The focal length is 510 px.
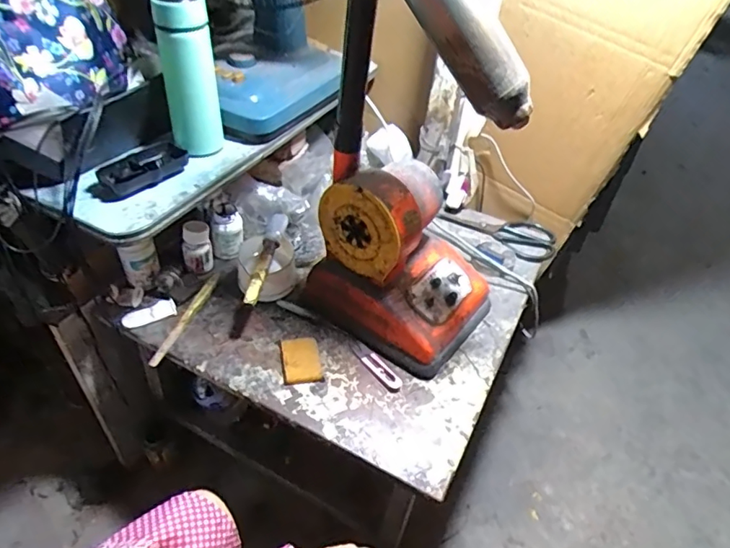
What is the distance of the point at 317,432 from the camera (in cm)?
64.1

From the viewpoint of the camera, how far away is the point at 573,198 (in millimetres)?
947

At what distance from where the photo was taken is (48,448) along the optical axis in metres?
0.978

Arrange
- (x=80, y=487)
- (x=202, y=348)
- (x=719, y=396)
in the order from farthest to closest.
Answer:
1. (x=719, y=396)
2. (x=80, y=487)
3. (x=202, y=348)

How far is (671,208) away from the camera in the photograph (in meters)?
1.914

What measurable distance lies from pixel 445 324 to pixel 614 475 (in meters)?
0.617

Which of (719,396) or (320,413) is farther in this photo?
(719,396)

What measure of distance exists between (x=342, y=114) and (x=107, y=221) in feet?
1.002

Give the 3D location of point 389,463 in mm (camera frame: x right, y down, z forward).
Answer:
(30, 228, 615)

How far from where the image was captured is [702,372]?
1.252 metres

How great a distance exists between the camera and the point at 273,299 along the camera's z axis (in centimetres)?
77.6

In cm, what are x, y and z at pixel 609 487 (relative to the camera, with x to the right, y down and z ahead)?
(48.6, 42.5, 101.7)

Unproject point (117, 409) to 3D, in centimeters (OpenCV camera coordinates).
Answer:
(-43.3, 23.8, 89.5)

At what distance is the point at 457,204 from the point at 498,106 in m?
0.462

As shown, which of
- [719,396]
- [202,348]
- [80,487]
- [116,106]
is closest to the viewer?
[116,106]

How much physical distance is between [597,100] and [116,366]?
90.0cm

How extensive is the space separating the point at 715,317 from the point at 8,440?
1696 mm

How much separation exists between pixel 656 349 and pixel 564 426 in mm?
389

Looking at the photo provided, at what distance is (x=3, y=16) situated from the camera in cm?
52.3

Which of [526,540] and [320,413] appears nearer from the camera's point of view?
[320,413]

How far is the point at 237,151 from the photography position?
0.712m

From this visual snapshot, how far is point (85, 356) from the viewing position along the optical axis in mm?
770

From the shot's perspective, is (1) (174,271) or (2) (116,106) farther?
(1) (174,271)
